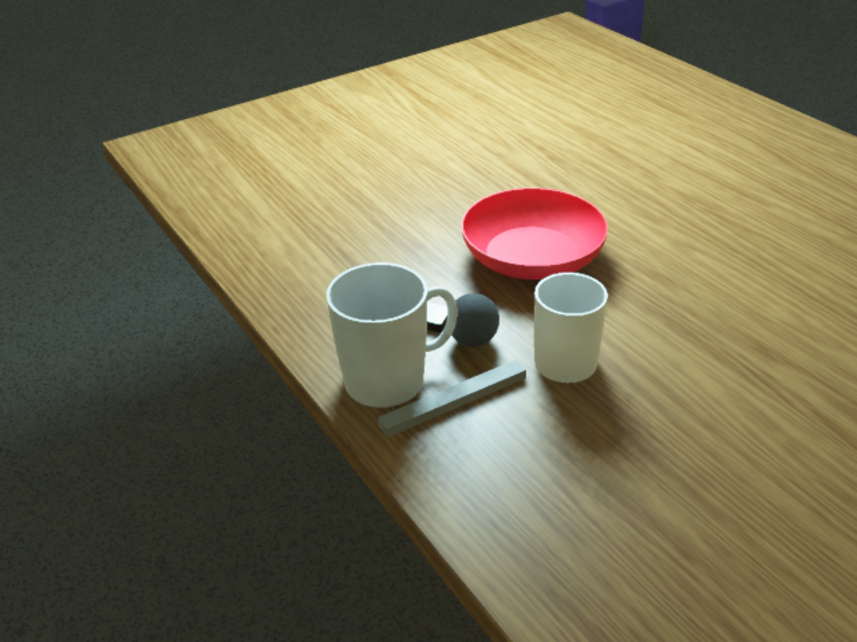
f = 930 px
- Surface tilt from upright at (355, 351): 3 deg
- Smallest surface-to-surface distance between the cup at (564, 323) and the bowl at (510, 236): 7.7 centimetres
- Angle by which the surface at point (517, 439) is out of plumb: 90 deg
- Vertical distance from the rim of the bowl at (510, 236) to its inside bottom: 3.9 centimetres
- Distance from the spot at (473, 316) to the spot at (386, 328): 13.3 centimetres
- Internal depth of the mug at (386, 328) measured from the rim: 11.1 centimetres
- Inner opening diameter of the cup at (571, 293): 6.6 centimetres
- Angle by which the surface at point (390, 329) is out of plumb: 1 deg
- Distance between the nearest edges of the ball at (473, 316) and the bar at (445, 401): 3.5 centimetres
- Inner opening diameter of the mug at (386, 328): 9.1 centimetres
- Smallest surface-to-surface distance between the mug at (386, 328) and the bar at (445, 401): 1.4 centimetres
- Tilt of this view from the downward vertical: 52 deg
